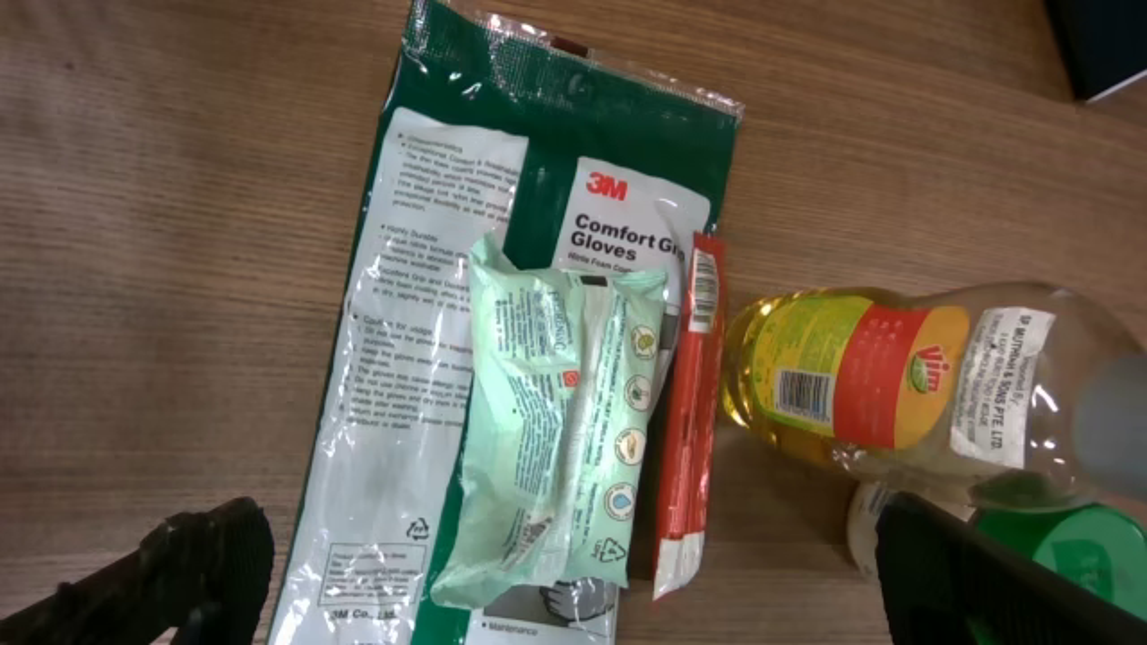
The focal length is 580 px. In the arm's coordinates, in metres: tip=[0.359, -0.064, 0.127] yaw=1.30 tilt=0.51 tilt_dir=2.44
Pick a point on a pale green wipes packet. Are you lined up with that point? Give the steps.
Pale green wipes packet: pixel (545, 430)
Spot straight below the gripper: (502, 426)
Error right in the picture ≈ 0.014 m
Error up in the picture ≈ 0.000 m
Picture right, in the arm's axes = (cos(yaw), sin(yaw)) = (cos(1.30), sin(1.30)) = (0.267, 0.964)
Picture up, in the arm's axes = (-sin(yaw), cos(yaw)) = (-0.964, 0.267)
Move = error right × picture right + error up × picture up = 0.014 × (0.267, 0.964) + 0.000 × (-0.964, 0.267) = (0.004, 0.013) m
Goal = tip + move = (0.359, -0.064) + (0.004, 0.013) = (0.363, -0.051) m
Length of the move = √(0.004² + 0.013²) = 0.014 m
Lined up (within 0.02 m)? 0.014 < 0.02, so yes
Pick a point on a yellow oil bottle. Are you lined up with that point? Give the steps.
Yellow oil bottle: pixel (880, 387)
Spot straight below the gripper: (502, 426)
Error right in the picture ≈ 0.101 m
Error up in the picture ≈ 0.018 m
Picture right, in the arm's axes = (cos(yaw), sin(yaw)) = (cos(1.30), sin(1.30)) = (0.267, 0.964)
Picture up, in the arm's axes = (-sin(yaw), cos(yaw)) = (-0.964, 0.267)
Move = error right × picture right + error up × picture up = 0.101 × (0.267, 0.964) + 0.018 × (-0.964, 0.267) = (0.010, 0.102) m
Goal = tip + move = (0.359, -0.064) + (0.010, 0.102) = (0.369, 0.038) m
Length of the move = √(0.010² + 0.102²) = 0.102 m
Lined up (within 0.02 m)? 0.102 ≥ 0.02, so no
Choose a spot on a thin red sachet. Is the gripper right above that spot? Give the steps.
Thin red sachet: pixel (683, 430)
Spot straight below the gripper: (502, 426)
Error right in the picture ≈ 0.073 m
Error up in the picture ≈ -0.007 m
Picture right, in the arm's axes = (cos(yaw), sin(yaw)) = (cos(1.30), sin(1.30)) = (0.267, 0.964)
Picture up, in the arm's axes = (-sin(yaw), cos(yaw)) = (-0.964, 0.267)
Move = error right × picture right + error up × picture up = 0.073 × (0.267, 0.964) + (-0.007) × (-0.964, 0.267) = (0.026, 0.069) m
Goal = tip + move = (0.359, -0.064) + (0.026, 0.069) = (0.385, 0.005) m
Length of the move = √(0.026² + 0.069²) = 0.074 m
Lined up (within 0.02 m)? 0.074 ≥ 0.02, so no
